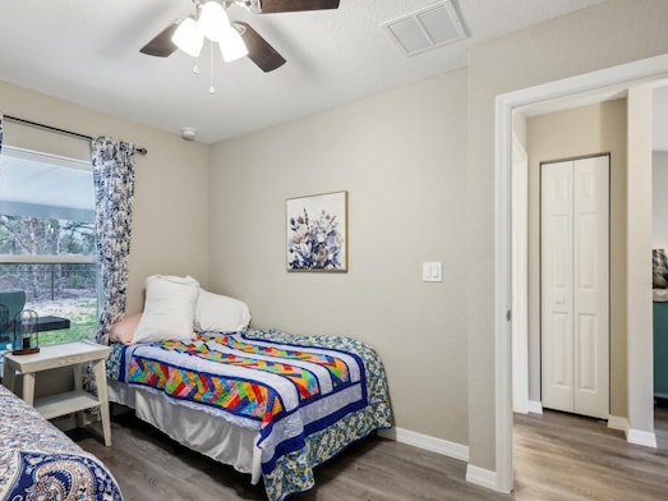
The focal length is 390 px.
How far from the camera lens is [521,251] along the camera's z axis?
325 centimetres

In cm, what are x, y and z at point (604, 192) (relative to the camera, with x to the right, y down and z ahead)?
(208, -44, 298)

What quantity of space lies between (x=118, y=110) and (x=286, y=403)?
2.67m

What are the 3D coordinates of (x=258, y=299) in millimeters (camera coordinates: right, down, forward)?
(-685, 450, 3502)

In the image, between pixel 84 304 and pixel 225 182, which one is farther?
pixel 225 182

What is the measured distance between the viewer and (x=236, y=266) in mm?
3691

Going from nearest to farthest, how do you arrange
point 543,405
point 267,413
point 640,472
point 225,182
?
point 267,413 < point 640,472 < point 543,405 < point 225,182

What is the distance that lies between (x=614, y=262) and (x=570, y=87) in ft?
5.42

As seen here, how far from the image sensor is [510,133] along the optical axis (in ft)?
6.85

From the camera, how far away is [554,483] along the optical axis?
2.11 metres

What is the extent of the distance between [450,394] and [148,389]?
6.49 feet

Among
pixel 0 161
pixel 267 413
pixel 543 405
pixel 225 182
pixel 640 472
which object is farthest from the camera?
pixel 225 182

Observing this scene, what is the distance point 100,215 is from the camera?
3062 mm

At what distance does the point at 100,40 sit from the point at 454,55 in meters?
1.99

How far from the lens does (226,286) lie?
3759 mm

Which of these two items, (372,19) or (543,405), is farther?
(543,405)

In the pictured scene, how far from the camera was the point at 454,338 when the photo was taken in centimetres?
246

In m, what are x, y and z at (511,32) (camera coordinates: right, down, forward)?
(0.93, -1.14, 2.06)

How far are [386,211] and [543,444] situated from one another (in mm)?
1906

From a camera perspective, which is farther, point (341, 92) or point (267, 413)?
point (341, 92)

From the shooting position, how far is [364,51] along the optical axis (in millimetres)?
2255

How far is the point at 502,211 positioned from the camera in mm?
2063

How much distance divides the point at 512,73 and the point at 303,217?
1772mm
